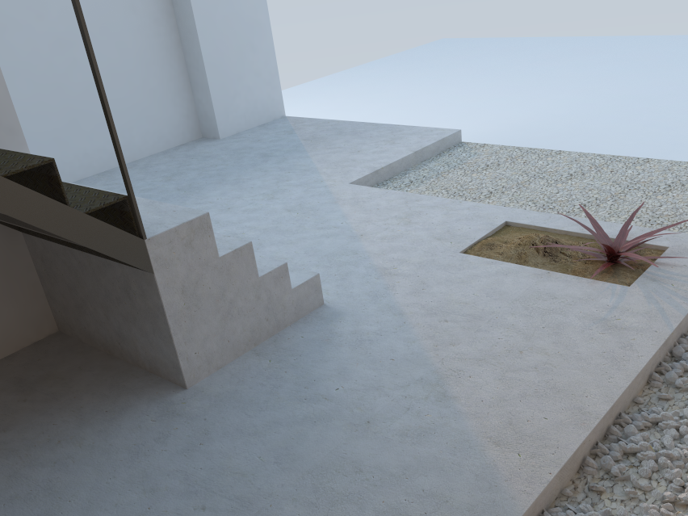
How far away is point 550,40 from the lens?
1543 cm

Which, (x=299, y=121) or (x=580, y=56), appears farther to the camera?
(x=580, y=56)

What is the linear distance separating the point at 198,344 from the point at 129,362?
50 centimetres

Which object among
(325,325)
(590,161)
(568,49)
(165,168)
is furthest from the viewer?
(568,49)

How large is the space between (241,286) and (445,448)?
129 cm

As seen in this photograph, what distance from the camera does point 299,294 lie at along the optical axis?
12.1 ft

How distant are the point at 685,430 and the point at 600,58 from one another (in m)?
11.7

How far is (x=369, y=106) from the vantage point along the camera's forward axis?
11.8 m

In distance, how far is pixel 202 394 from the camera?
124 inches

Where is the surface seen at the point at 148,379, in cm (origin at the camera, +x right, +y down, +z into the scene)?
(-92, 57, 334)

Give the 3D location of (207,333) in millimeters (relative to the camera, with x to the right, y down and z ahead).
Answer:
(-622, 344, 3255)

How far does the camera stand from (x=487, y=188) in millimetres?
5543

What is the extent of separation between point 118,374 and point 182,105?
4.70 metres

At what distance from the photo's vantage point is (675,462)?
2511 mm

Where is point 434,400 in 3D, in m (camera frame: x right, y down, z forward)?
(0.37, 0.59, 2.89)

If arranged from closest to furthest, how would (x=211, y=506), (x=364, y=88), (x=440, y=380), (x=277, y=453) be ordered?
(x=211, y=506)
(x=277, y=453)
(x=440, y=380)
(x=364, y=88)

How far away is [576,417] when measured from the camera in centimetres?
267

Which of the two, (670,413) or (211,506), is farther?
(670,413)

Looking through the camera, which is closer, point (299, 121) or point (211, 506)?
point (211, 506)

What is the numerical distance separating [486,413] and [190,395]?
4.32 feet

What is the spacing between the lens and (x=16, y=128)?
11.9 ft

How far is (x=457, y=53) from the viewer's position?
1540cm

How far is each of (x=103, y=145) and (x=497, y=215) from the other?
4.07m
